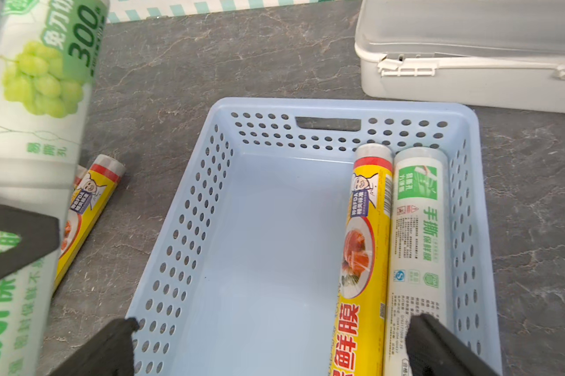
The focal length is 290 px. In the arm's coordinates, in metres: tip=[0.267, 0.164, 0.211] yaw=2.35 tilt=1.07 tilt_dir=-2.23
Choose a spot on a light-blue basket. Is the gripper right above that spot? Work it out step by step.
Light-blue basket: at (232, 308)
Spot straight below the gripper: (323, 368)
Offset right in the picture ≈ -0.087 m
Offset up in the picture ≈ 0.050 m
Picture right, in the arm's axes = (cos(yaw), sin(yaw)) = (cos(2.35), sin(2.35)) = (-0.703, 0.711)
Picture up, in the arm's axes = (-sin(yaw), cos(yaw)) = (-0.711, -0.703)
Move = offset right × picture right + offset up × picture up = -0.087 × (-0.703, 0.711) + 0.050 × (-0.711, -0.703) = (0.026, -0.097) m
Goal = tip + move = (0.267, 0.164) + (0.026, -0.097) = (0.293, 0.067) m
Length of the move = √(0.026² + (-0.097)²) = 0.100 m
Lined up (within 0.02 m)? 0.100 ≥ 0.02, so no
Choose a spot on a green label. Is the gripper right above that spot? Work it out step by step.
Green label: at (419, 176)
Spot straight below the gripper: (323, 368)
Offset right in the picture ≈ 0.105 m
Offset up in the picture ≈ 0.138 m
Picture right, in the arm's axes = (cos(yaw), sin(yaw)) = (cos(2.35), sin(2.35)) = (-0.703, 0.711)
Picture up, in the arm's axes = (-sin(yaw), cos(yaw)) = (-0.711, -0.703)
Move = offset right × picture right + offset up × picture up = 0.105 × (-0.703, 0.711) + 0.138 × (-0.711, -0.703) = (-0.172, -0.022) m
Goal = tip + move = (0.267, 0.164) + (-0.172, -0.022) = (0.095, 0.142) m
Length of the move = √((-0.172)² + (-0.022)²) = 0.173 m
Lined up (within 0.02 m)? 0.173 ≥ 0.02, so no
